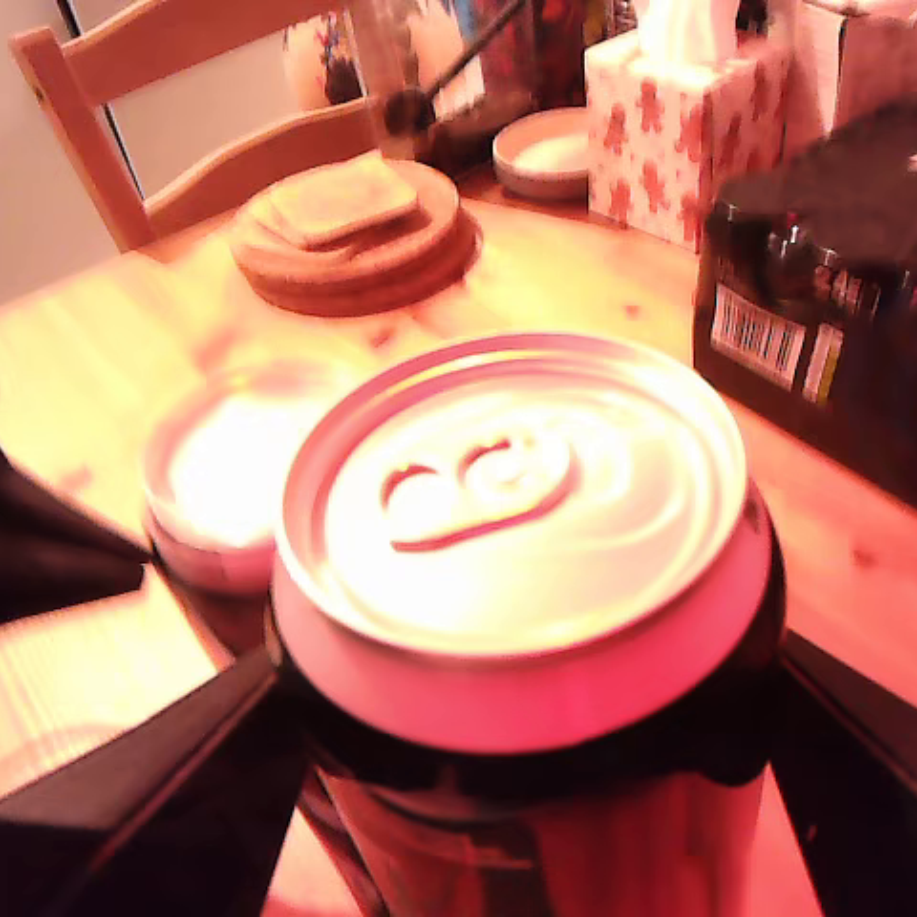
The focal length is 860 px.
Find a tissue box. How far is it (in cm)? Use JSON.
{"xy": [675, 128], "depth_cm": 59.6}
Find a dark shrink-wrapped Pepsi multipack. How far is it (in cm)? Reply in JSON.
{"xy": [908, 297], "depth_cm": 40.0}
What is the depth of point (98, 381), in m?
0.610
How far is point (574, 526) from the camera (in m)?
0.096
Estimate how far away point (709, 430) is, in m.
0.102
